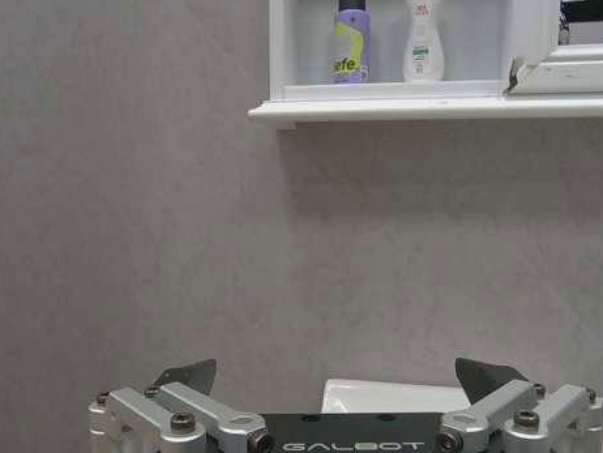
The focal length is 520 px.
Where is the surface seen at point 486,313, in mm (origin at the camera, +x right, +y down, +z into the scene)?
(254, 120, 690)

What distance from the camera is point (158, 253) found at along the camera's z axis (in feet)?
2.574

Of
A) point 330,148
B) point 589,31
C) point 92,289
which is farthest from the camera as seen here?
point 92,289

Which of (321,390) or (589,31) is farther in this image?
(321,390)

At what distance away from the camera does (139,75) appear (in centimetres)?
76.2

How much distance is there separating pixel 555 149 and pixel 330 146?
292 millimetres

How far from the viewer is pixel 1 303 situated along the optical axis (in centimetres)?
85.4

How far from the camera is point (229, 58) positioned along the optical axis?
0.732 metres

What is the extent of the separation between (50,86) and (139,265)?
305 millimetres

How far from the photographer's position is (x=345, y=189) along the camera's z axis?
28.18 inches

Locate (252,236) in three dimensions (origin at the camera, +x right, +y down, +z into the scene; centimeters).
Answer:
(-7.1, 1.6, 75.1)

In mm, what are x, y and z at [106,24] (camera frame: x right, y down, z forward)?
(-287, -297, 765)

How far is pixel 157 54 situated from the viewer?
753mm

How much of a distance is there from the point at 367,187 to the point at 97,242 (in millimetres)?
430

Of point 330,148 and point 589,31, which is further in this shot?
point 330,148

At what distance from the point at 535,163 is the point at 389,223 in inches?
8.02

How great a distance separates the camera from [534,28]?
1.790ft

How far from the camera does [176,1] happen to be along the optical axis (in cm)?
74.0

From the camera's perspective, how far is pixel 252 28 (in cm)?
72.0

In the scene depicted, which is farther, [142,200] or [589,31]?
[142,200]

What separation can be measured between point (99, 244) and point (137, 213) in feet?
0.277

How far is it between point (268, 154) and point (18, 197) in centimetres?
42.1

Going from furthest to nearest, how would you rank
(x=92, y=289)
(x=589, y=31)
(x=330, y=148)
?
(x=92, y=289) > (x=330, y=148) > (x=589, y=31)
